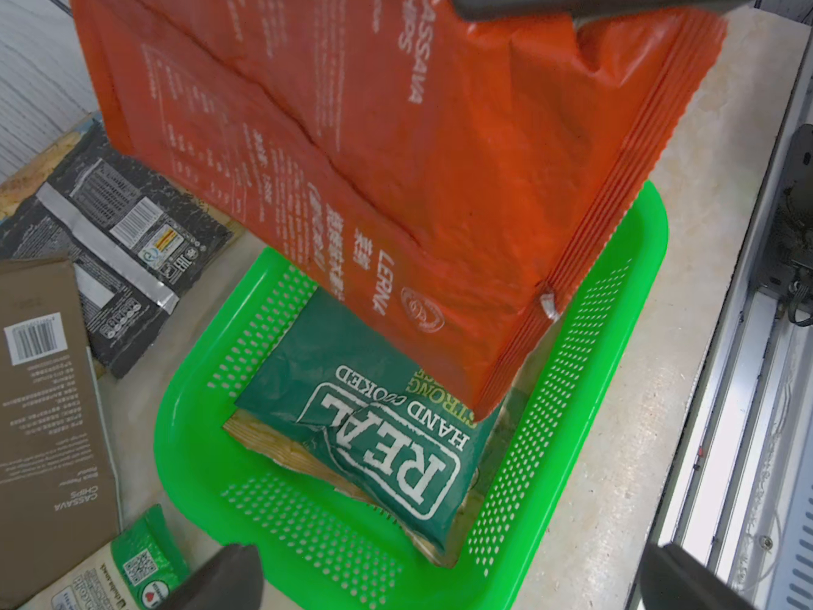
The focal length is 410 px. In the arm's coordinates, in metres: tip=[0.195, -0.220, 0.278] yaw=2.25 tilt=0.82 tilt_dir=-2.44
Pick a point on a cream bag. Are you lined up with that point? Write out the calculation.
Cream bag: pixel (276, 452)
Where the gripper would land if lowered straight down: (444, 504)
Error right in the picture ≈ -0.131 m
Error up in the picture ≈ 0.034 m
Picture right, in the arm's axes = (cos(yaw), sin(yaw)) = (cos(2.25), sin(2.25)) = (-0.628, 0.778)
Picture up, in the arm's axes = (-sin(yaw), cos(yaw)) = (-0.778, -0.628)
Move = error right × picture right + error up × picture up = -0.131 × (-0.628, 0.778) + 0.034 × (-0.778, -0.628) = (0.056, -0.123) m
Goal = tip + move = (0.195, -0.220) + (0.056, -0.123) = (0.251, -0.343) m
Distance to move = √(0.056² + (-0.123)²) = 0.135 m
Lined up (within 0.02 m)? 0.135 ≥ 0.02, so no
